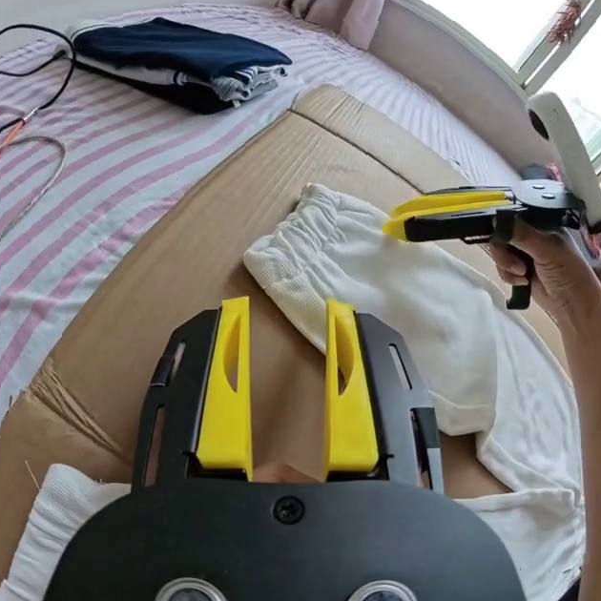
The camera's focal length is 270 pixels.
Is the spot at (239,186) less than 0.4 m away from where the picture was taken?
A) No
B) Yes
B)
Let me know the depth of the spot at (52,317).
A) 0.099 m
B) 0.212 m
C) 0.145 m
C)
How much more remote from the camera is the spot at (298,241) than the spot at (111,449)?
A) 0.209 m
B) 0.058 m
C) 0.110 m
C)
